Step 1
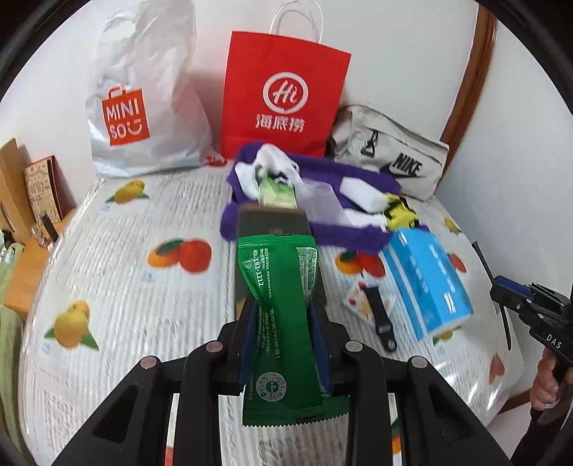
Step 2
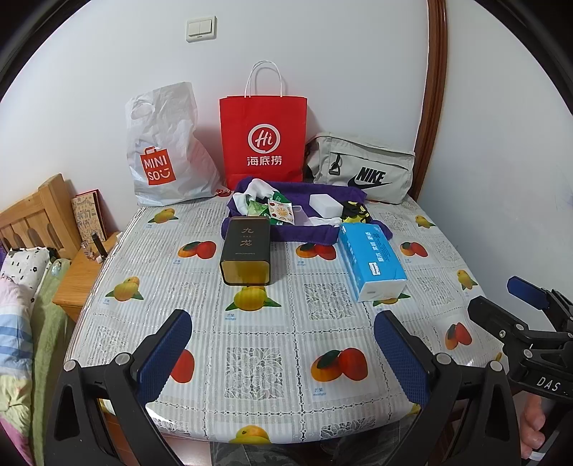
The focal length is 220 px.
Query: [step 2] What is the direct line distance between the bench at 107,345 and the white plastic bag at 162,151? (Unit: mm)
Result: 426
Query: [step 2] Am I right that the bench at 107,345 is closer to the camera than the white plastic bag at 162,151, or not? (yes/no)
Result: yes
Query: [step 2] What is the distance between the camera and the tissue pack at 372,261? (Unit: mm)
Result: 352
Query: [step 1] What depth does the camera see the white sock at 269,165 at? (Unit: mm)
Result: 334
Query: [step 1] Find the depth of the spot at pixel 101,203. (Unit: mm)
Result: 276
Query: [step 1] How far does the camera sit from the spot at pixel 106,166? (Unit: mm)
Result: 303
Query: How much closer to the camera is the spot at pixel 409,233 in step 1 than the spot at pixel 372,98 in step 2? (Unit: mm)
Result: 294
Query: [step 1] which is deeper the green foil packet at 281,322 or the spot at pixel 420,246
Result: spot at pixel 420,246
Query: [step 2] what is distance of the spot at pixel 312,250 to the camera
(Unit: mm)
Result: 453
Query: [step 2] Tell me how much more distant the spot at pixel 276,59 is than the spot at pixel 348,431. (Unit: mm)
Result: 266
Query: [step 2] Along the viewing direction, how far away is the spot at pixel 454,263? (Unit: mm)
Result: 440
